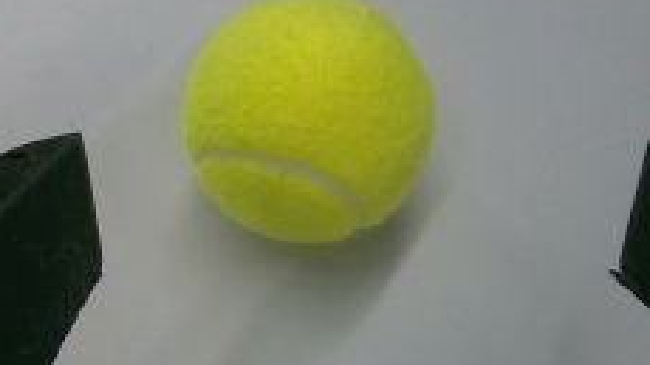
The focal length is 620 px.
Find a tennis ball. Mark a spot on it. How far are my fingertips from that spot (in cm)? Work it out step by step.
Where the fingertips would meet: pixel (348, 191), depth ≈ 10.8 cm
Tennis ball: pixel (306, 111), depth ≈ 13.6 cm
Ahead = object depth - fingertip depth = 13.6 - 10.8 = 2.8 cm
Right of the fingertips ≈ -0.8 cm
Down from the fingertips ≈ -1.9 cm
Straight-line distance = √(ahead² + right² + down²) = √(2.8² + (-0.8)² + (-1.9)²) = 3.5 cm
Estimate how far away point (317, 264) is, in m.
0.184
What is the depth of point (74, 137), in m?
0.093
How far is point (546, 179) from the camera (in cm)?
20.8
